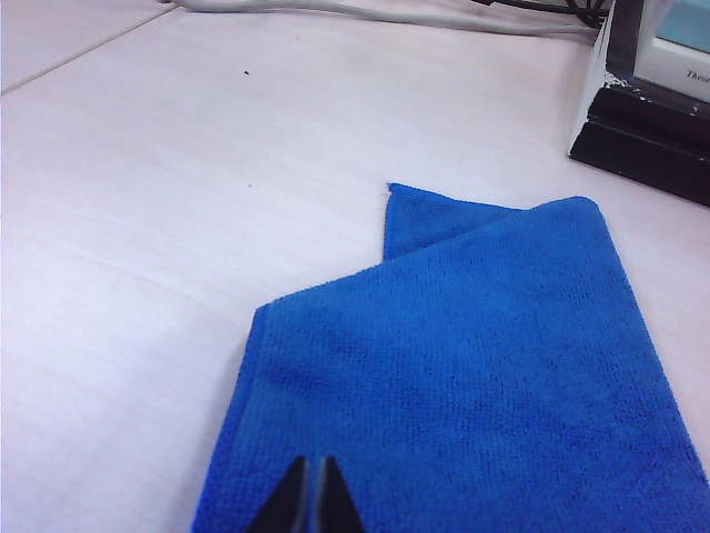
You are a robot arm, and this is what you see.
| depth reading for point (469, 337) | 20.2 centimetres. |
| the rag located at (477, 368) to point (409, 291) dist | 4.3 centimetres. |
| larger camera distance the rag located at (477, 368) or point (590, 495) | The rag located at (477, 368). |
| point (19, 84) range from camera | 30.3 centimetres. |
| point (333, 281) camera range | 21.2 centimetres. |
